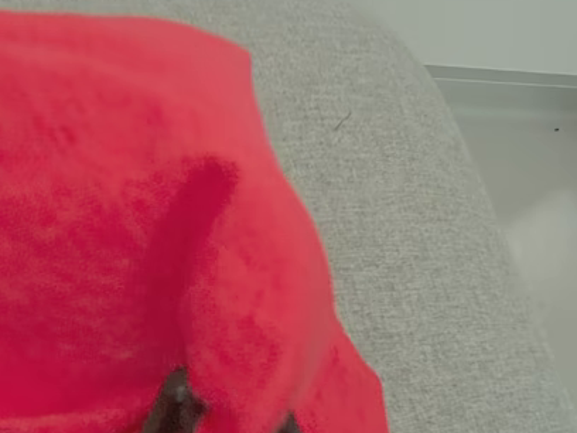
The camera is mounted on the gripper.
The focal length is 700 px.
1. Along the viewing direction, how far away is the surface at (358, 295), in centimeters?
~26.4 centimeters
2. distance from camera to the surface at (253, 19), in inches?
~13.6 inches
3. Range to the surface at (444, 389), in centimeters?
~24.9 centimeters
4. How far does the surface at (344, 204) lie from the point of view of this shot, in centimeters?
~29.4 centimeters
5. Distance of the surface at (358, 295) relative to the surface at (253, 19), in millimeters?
~150 millimeters
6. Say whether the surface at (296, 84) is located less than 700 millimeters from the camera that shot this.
yes
